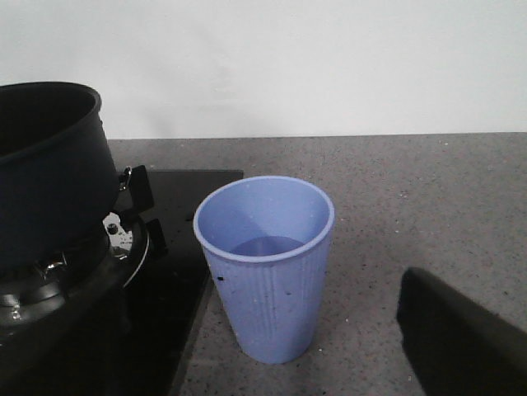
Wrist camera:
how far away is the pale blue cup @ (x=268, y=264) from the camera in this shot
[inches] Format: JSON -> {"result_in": 8.1}
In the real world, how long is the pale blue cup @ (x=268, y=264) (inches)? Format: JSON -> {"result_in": 4.7}
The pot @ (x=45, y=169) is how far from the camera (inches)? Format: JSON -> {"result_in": 10.0}
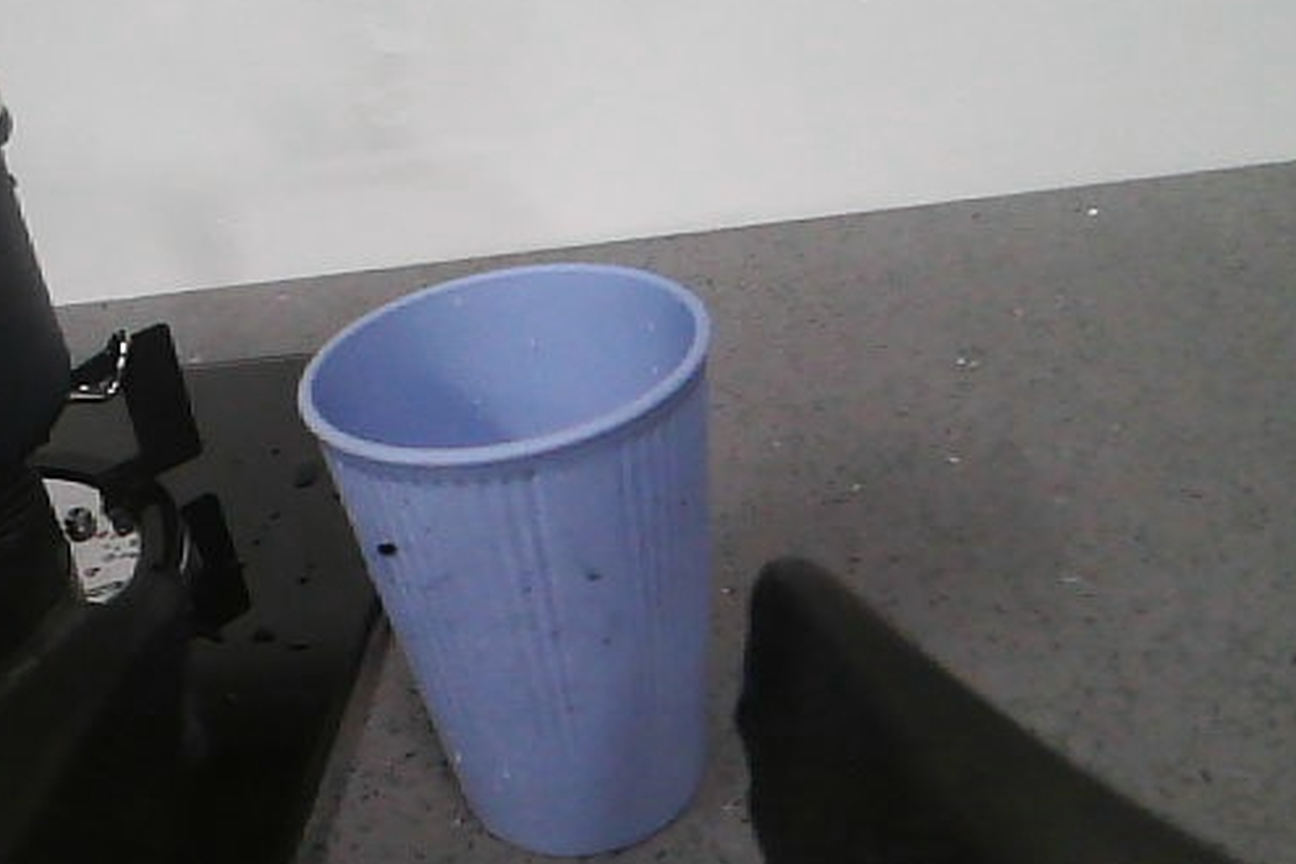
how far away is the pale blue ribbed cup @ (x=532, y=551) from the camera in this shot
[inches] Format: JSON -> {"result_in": 9.0}
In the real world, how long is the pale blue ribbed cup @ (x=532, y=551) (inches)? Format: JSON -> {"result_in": 4.8}
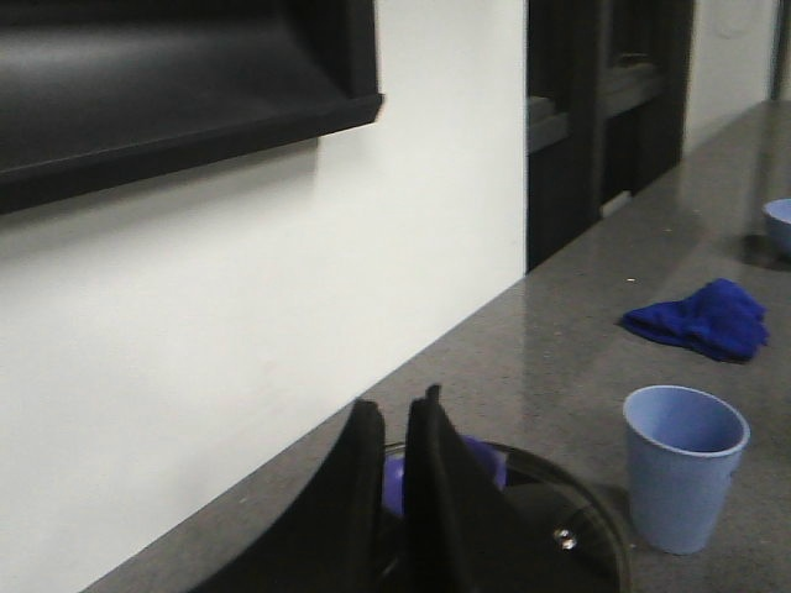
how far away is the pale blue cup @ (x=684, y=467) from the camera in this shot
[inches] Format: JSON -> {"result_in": 16.6}
